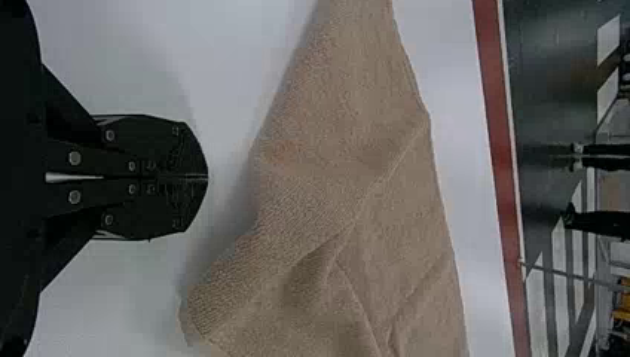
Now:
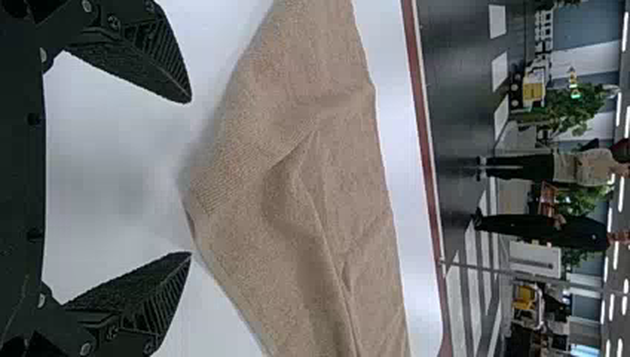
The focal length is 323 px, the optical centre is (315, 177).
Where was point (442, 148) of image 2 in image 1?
[525, 136]
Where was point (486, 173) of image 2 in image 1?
[582, 163]
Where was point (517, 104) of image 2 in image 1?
[628, 79]
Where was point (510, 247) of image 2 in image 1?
[611, 249]
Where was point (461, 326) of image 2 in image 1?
[543, 330]
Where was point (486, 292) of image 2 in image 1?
[577, 297]
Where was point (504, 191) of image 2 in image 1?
[606, 183]
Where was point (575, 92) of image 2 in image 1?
out of view
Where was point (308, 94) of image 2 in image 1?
[345, 146]
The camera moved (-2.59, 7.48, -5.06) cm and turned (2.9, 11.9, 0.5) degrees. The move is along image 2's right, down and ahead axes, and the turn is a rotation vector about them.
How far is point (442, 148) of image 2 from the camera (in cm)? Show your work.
Match in image 1: (525, 136)
Lens distortion: small
Without the rotation = (525, 136) rotated by (-2.9, -11.9, -0.5) degrees = (439, 154)
Shift in y = 154 - 148 = 6 px, too small to triangulate
Estimated depth: about 347.9 cm
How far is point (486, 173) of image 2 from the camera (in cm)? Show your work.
Match in image 1: (582, 163)
Lens distortion: small
Without the rotation = (582, 163) rotated by (-2.9, -11.9, -0.5) degrees = (484, 178)
Shift in y = 178 - 173 = 5 px, too small to triangulate
Estimated depth: about 490.6 cm
